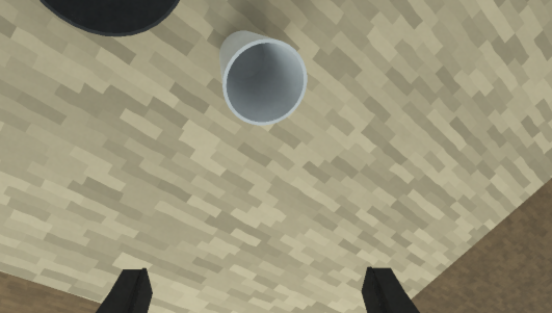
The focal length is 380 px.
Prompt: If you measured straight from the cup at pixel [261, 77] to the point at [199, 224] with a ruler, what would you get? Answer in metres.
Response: 0.215 m

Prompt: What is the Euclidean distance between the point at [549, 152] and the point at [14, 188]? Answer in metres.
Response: 0.749 m

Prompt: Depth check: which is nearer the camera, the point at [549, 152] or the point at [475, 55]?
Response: the point at [475, 55]

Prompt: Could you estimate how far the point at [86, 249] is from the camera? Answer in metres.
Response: 0.472 m

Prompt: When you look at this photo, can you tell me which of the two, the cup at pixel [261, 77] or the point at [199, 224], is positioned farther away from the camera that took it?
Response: the point at [199, 224]

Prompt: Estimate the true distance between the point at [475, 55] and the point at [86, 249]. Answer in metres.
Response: 0.552 m

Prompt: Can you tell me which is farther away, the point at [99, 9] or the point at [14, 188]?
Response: the point at [14, 188]

